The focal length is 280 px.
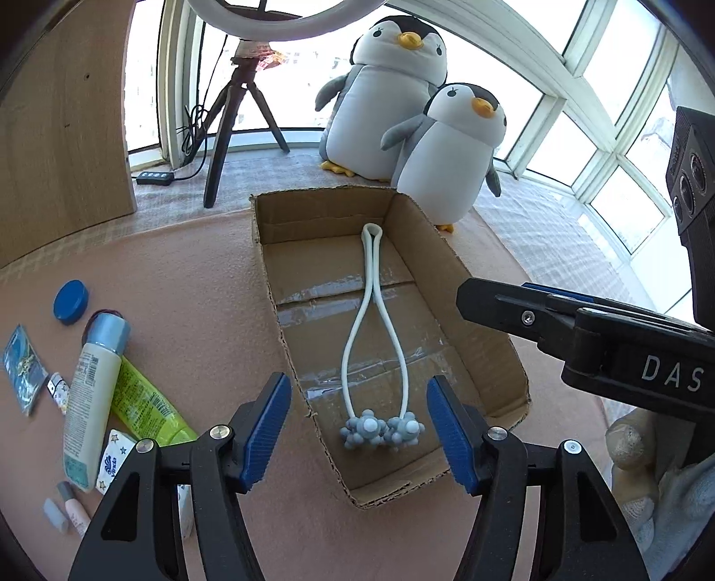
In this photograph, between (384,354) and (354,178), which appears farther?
(354,178)

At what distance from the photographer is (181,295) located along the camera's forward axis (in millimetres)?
218

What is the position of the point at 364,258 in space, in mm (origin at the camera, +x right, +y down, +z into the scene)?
(5, -50, 294)

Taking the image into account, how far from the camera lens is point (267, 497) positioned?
15.1 cm

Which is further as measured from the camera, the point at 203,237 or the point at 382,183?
the point at 382,183

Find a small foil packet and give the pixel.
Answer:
(22,369)

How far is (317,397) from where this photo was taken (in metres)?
0.202

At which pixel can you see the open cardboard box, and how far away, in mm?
[447, 287], 258 mm

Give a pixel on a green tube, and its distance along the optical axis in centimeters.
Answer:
(150, 404), 14.9 centimeters

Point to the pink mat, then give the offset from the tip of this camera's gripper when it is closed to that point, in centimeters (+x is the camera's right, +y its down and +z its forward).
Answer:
(187,277), offset (-16.8, -6.1, 9.9)

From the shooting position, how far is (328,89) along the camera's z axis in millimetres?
325

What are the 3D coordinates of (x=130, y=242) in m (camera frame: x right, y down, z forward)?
(-0.264, -0.072, 0.230)

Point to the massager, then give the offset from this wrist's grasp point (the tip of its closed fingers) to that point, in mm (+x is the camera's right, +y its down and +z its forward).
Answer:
(375, 322), offset (14, -19, 122)

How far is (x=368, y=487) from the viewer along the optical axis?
0.167 meters

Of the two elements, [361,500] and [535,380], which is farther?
[535,380]

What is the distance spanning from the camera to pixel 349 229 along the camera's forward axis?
0.994ft

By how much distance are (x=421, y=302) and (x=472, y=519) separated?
222 millimetres

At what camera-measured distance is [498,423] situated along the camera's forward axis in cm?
19.5

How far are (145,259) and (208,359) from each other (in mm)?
145

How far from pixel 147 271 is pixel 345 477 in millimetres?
265

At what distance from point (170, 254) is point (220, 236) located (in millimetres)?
60

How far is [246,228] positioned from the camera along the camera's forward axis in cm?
28.4
